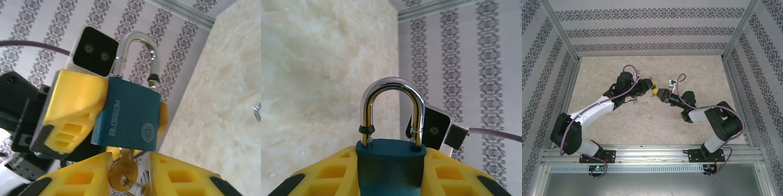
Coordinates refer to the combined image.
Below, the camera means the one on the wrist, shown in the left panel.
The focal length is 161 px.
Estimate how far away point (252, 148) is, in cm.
26.2
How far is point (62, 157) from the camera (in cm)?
11.8
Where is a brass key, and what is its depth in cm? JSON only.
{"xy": [121, 173], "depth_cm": 8.2}
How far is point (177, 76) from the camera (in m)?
0.733
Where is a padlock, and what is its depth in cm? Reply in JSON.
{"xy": [128, 116], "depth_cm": 8.2}
